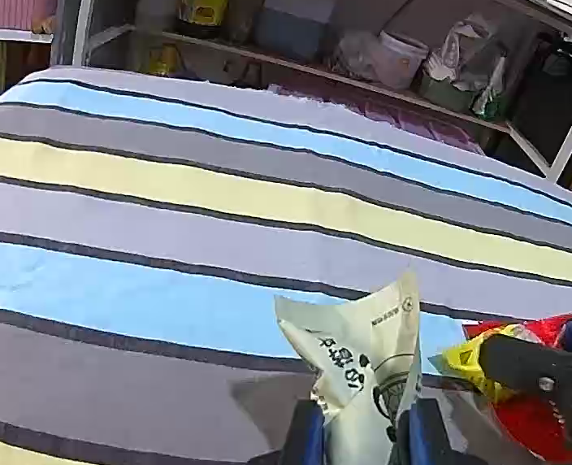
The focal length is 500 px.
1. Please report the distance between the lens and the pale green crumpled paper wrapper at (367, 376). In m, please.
0.124 meters
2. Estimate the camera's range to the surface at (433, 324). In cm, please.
24.2 centimeters
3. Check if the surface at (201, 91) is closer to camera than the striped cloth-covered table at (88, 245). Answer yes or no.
no
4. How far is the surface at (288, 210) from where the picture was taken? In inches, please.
11.8 inches
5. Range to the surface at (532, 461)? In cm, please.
17.8 centimeters
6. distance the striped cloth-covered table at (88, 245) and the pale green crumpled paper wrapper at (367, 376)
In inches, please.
6.3 inches
